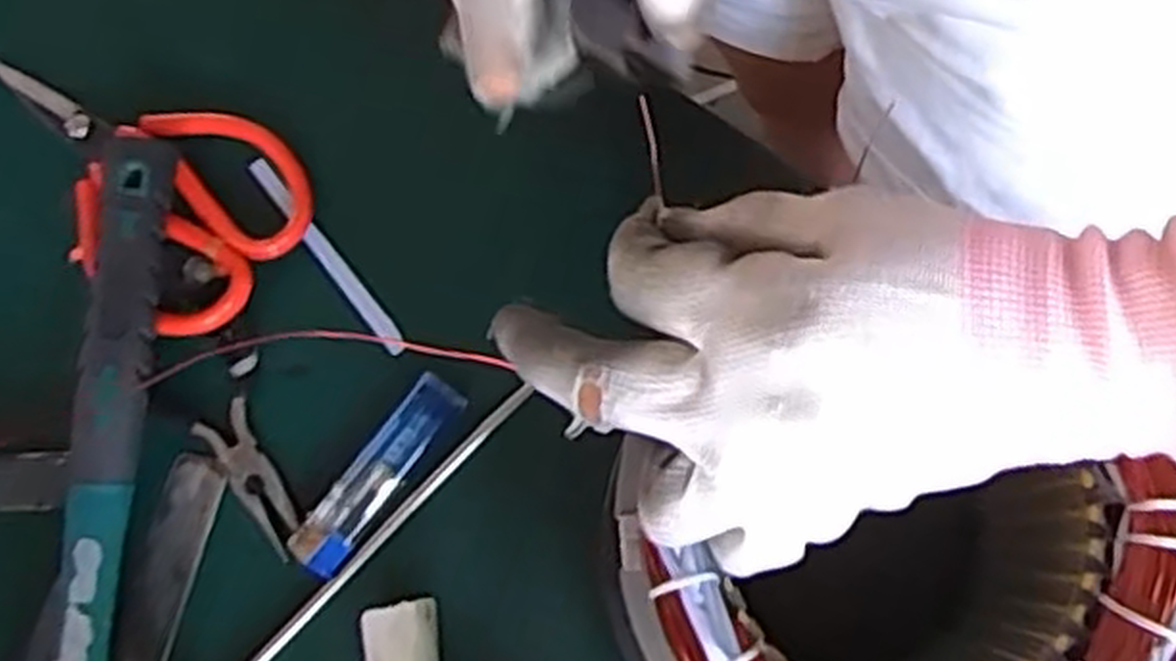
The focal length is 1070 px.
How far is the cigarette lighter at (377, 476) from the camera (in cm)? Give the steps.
Edge pixels: (450, 384), (301, 568)
Real size ≈ 9.4 cm
Size in pixels = √((450 − 301)² + (568 − 384)²) = 237 px
Depth = focal length × real size / size in pixels = 1070 × 9.4 / 237 = 42.4 cm
